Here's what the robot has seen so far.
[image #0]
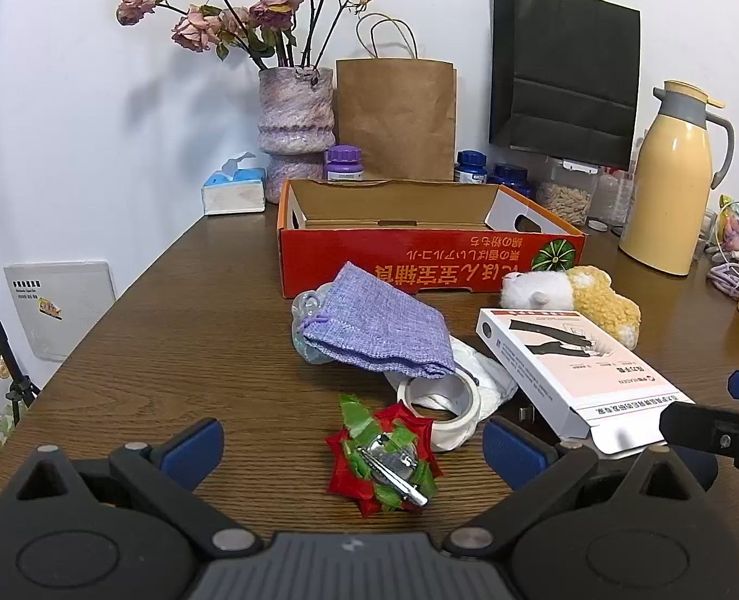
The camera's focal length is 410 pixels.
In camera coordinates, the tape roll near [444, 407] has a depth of 26.4cm.
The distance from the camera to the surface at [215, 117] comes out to 71.1cm.
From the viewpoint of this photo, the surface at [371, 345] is 23.9cm away.
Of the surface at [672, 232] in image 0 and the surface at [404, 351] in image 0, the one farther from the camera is the surface at [672, 232] in image 0.
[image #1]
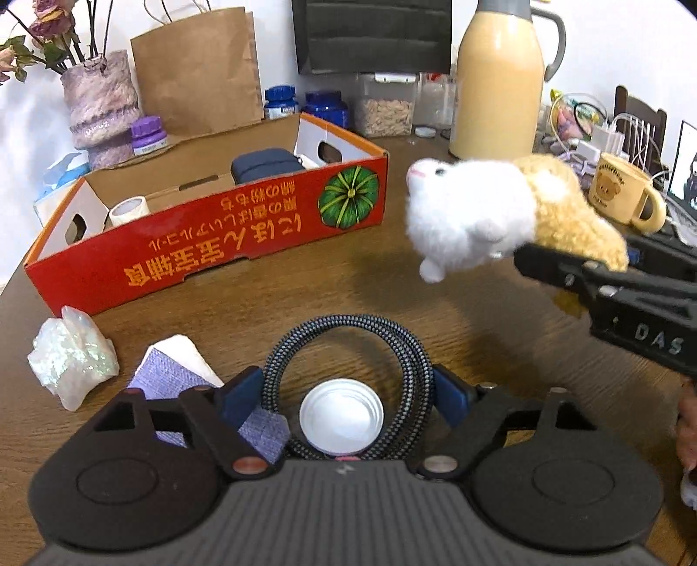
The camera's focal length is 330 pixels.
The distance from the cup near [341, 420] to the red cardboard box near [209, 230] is 17.1cm.
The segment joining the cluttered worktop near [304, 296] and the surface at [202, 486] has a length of 19.1cm.
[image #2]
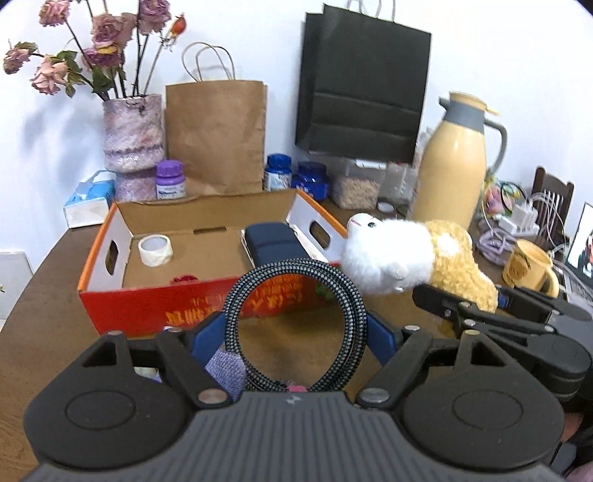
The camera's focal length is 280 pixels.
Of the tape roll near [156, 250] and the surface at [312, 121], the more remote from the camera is the surface at [312, 121].
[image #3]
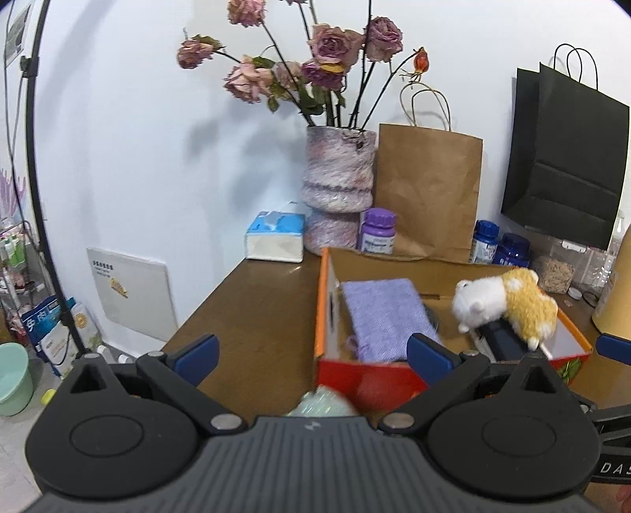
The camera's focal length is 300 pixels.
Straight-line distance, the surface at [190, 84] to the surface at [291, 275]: 53.3cm.
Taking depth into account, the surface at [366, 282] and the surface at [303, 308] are 9.5cm apart.
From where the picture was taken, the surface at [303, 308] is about 41.1cm away.
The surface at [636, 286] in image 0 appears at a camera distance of 48.0cm.
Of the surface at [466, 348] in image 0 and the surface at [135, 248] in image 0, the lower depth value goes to the surface at [466, 348] in image 0.
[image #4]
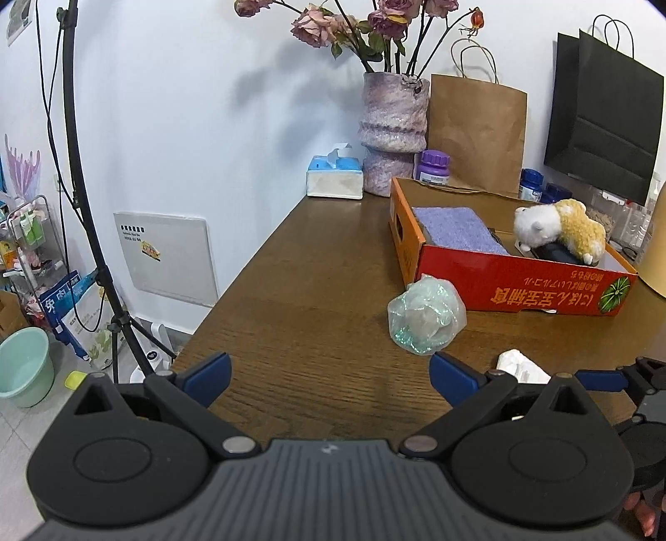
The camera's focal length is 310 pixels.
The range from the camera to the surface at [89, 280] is 102.9cm.
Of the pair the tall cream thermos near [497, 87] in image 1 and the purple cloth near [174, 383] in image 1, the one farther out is the tall cream thermos.
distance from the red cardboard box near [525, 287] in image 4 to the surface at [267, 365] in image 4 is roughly 26.3cm
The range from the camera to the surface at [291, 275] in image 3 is 49.2cm.
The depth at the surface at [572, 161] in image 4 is 44.1cm.
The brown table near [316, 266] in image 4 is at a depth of 36.3cm.
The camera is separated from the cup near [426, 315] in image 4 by 23.1cm.
